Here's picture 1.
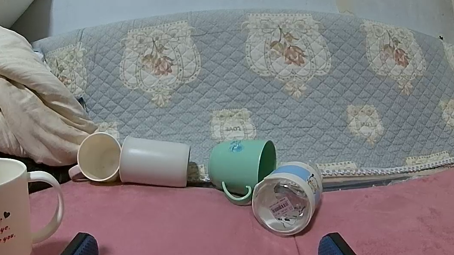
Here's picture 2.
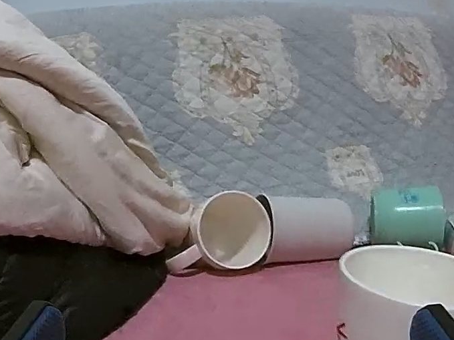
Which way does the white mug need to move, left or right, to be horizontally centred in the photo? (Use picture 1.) Right.
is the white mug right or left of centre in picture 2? Right.
